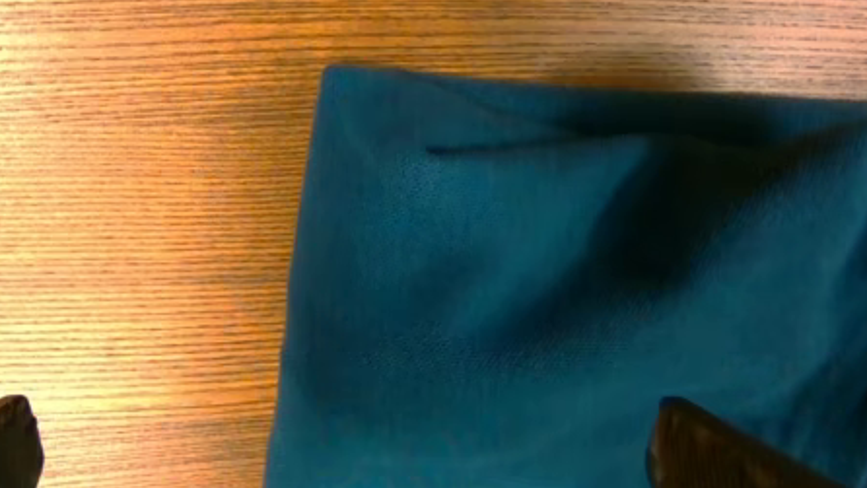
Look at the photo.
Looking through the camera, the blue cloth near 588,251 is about 21.0 cm away.
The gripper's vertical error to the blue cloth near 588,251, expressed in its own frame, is 3.4 cm down.
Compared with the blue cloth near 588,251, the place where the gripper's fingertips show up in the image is lower.
